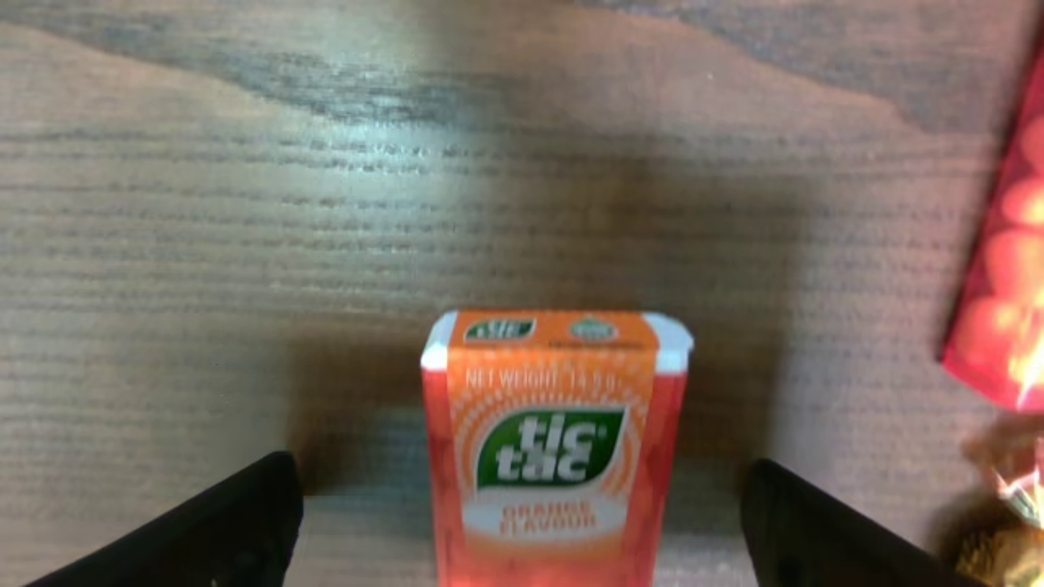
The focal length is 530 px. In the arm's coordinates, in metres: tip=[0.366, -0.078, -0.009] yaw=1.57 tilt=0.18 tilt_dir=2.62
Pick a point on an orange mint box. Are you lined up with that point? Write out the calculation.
Orange mint box: at (547, 441)
Going straight down, the gripper lands at: (512, 490)
Gap right in the picture ≈ 0.005 m
Gap up in the picture ≈ 0.019 m
Picture right, in the arm's axes = (cos(yaw), sin(yaw)) = (cos(1.57), sin(1.57)) = (0.001, 1.000)
Picture up, in the arm's axes = (-sin(yaw), cos(yaw)) = (-1.000, 0.001)
Move = gap right · picture right + gap up · picture up = 0.005 · (0.001, 1.000) + 0.019 · (-1.000, 0.001) = (-0.019, 0.005) m
Goal = tip + move = (0.366, -0.078) + (-0.019, 0.005) = (0.347, -0.073) m
Length of the move = √((-0.019)² + 0.005²) = 0.01965 m
Lined up (within 0.02 m)? 0.01965 < 0.02, so yes
